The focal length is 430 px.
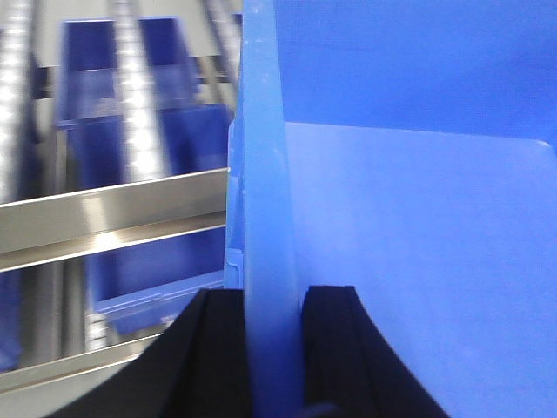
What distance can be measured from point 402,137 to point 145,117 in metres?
0.296

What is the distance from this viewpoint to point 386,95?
346 mm

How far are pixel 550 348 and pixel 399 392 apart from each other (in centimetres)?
26.5

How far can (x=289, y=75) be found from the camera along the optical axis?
0.315 m

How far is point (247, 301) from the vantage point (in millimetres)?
100

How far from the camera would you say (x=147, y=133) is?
0.486 meters

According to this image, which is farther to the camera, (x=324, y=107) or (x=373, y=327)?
(x=324, y=107)

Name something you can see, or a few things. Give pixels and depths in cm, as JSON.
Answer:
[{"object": "rail", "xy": [104, 209], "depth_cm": 42.7}, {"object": "bin", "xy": [417, 262], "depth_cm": 31.8}]

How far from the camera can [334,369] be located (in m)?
0.080

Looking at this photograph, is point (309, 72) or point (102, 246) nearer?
point (309, 72)

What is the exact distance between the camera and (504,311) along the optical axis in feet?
1.016

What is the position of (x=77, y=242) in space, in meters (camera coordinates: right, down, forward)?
(-0.201, 0.056, 0.453)

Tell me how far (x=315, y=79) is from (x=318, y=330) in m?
0.260

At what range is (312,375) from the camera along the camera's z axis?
8.3 centimetres

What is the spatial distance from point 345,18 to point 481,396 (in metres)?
0.258

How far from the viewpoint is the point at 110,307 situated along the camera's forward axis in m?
0.713

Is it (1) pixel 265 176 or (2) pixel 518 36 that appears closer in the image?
(1) pixel 265 176

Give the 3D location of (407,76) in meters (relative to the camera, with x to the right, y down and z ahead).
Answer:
(0.106, -0.086, 0.329)
